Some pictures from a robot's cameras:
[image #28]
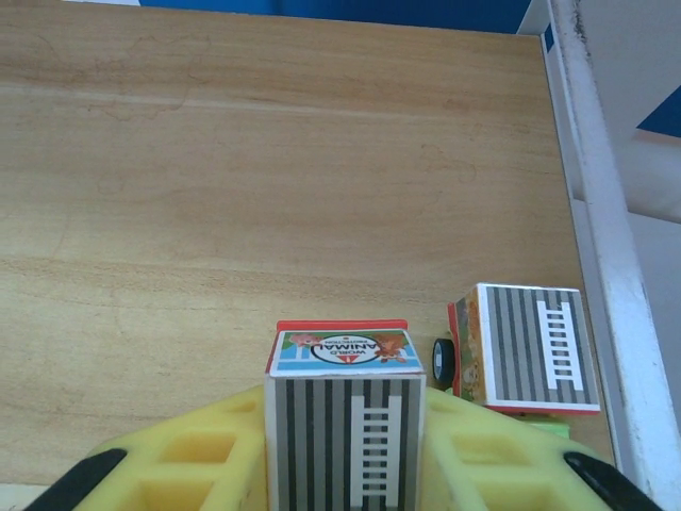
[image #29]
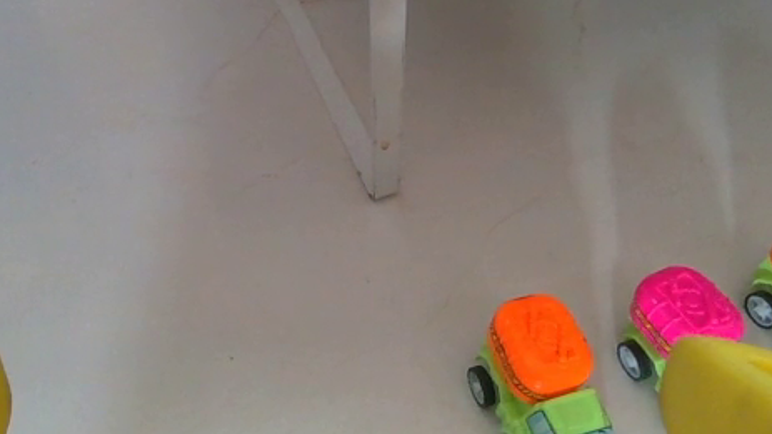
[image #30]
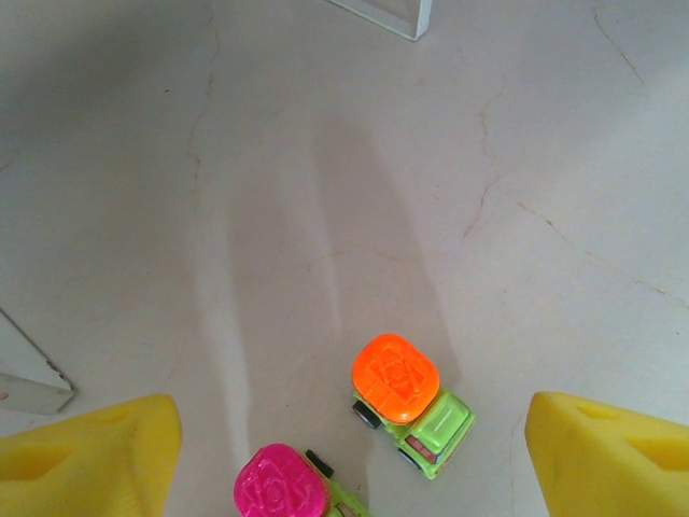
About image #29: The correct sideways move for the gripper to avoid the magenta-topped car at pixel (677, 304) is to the left.
